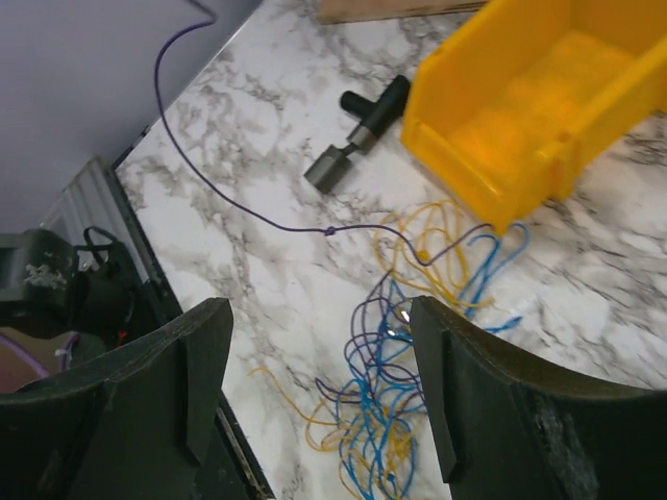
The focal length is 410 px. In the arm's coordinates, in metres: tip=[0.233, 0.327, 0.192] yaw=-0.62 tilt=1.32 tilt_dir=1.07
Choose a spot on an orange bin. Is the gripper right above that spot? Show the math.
Orange bin: at (536, 85)
Going straight down, the gripper lands at: (437, 369)
Offset right in the image: about 0.108 m
Offset up in the image: about 0.212 m
Image right, in the arm's axes = (cos(yaw), sin(yaw)) = (cos(-0.62), sin(-0.62)) = (0.814, -0.581)
Image up, in the arm's axes = (-sin(yaw), cos(yaw)) = (0.581, 0.814)
Move = offset right * image right + offset up * image up = 0.108 * (0.814, -0.581) + 0.212 * (0.581, 0.814) = (0.211, 0.110) m
Goal = tip + move = (0.233, 0.327) + (0.211, 0.110) = (0.444, 0.437) m
Distance to move = sqrt(0.211^2 + 0.110^2) = 0.238 m
Lined up (within 0.02 m)? 0.238 >= 0.02, so no
